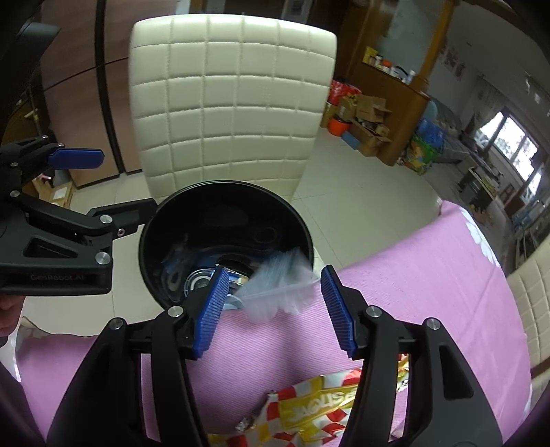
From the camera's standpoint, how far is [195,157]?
1.287 feet

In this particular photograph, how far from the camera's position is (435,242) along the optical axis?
24.3 cm

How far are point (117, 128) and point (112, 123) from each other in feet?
0.146

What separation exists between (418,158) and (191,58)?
95.21 inches

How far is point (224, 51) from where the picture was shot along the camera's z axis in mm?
265

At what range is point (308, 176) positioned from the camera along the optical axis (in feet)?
4.921

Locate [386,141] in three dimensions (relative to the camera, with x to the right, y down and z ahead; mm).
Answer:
(1119, -791, 1812)

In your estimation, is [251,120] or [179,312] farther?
[251,120]

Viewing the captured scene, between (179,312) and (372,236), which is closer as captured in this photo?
(179,312)

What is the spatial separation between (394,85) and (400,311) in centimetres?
218.4

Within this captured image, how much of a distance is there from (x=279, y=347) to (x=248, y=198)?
236mm

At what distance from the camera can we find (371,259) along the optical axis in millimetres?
213

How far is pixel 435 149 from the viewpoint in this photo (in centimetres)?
174.3

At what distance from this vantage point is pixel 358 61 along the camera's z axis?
171.4 centimetres

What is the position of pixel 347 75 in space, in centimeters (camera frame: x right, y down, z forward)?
(81.8, -163.6, 188.6)

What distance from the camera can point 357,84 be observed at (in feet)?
6.113

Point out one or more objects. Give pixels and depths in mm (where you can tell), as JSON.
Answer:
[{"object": "clear plastic tray", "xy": [280, 280]}, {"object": "pink-clothed bench", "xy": [430, 275], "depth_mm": 203}, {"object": "red-and-gold checked wrapper", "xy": [330, 409]}, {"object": "black bin", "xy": [165, 220], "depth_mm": 273}]

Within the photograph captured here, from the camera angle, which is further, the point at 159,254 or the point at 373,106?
the point at 373,106
